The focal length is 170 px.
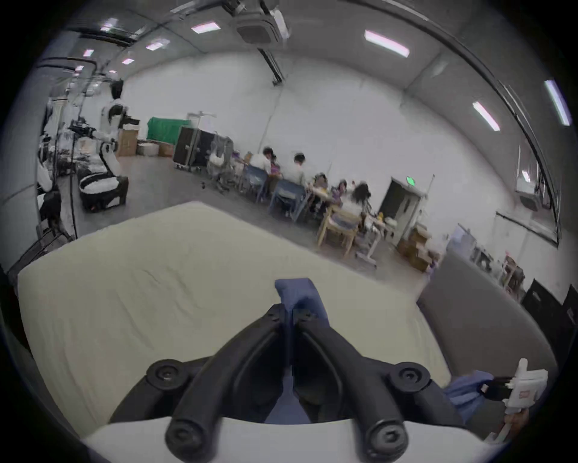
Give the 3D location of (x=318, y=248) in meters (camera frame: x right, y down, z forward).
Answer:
(0.471, 0.268, 2.732)

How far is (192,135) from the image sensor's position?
3.85 meters

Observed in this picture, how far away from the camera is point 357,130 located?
485.7 centimetres

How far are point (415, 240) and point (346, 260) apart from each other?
4.05m

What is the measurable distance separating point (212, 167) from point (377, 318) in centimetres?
372.4

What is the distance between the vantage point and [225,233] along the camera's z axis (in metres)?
1.03

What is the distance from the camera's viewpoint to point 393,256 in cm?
439.9

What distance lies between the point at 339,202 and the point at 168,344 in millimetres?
2937

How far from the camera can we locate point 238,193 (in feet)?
12.98

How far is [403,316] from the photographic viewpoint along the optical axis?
85.0cm

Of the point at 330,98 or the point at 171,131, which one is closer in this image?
the point at 330,98

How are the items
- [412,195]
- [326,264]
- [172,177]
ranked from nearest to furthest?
[326,264] < [172,177] < [412,195]

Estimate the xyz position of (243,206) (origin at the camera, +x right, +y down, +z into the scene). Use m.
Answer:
(-0.910, -0.525, 3.319)

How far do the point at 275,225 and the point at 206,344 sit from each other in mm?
2656

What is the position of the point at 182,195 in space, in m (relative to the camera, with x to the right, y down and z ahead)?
(-1.908, -0.661, 2.651)

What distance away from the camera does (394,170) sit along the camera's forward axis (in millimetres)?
4992

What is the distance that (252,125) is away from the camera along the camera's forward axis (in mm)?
5482

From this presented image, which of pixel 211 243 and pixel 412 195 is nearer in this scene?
pixel 211 243

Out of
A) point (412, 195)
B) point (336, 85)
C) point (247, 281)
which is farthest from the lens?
point (412, 195)

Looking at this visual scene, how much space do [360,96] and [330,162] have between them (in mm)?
2791

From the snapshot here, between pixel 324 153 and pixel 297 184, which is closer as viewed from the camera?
pixel 297 184

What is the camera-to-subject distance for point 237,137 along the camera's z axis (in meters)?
5.72

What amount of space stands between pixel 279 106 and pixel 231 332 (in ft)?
21.90
